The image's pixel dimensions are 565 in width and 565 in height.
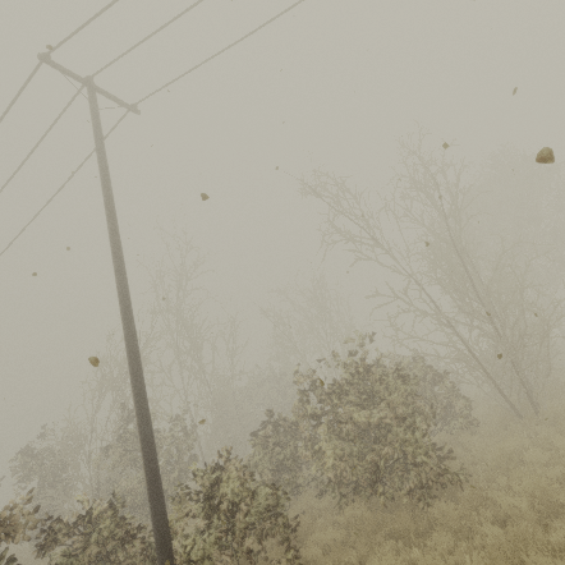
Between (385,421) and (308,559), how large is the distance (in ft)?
9.52

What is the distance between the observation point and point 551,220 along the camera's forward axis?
96.9 ft

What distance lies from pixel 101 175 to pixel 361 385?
805cm

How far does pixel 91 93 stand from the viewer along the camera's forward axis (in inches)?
411

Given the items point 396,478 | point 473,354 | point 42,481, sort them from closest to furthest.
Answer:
point 396,478, point 473,354, point 42,481

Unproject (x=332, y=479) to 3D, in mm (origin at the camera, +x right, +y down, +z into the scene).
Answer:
(1128, 4350, 9572)

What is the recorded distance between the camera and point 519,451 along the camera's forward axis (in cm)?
998

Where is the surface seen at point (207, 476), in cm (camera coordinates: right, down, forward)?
(-137, 350, 787)

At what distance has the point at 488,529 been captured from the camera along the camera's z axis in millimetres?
6964

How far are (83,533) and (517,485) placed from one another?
25.9 ft

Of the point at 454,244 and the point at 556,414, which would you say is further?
the point at 454,244

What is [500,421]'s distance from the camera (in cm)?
1381

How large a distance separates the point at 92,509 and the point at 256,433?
5.58 metres

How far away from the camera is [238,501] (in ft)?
25.0

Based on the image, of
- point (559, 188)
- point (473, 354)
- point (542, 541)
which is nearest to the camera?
point (542, 541)

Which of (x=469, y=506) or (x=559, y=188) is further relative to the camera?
(x=559, y=188)

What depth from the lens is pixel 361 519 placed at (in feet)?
29.1

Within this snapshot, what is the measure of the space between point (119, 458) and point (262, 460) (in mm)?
6715

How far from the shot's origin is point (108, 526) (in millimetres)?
8068

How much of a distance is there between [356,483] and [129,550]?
4.92 meters

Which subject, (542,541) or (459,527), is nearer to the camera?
(542,541)

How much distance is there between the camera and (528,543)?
5.97m

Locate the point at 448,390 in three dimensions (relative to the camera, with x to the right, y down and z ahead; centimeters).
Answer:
(569, 363, 1441)
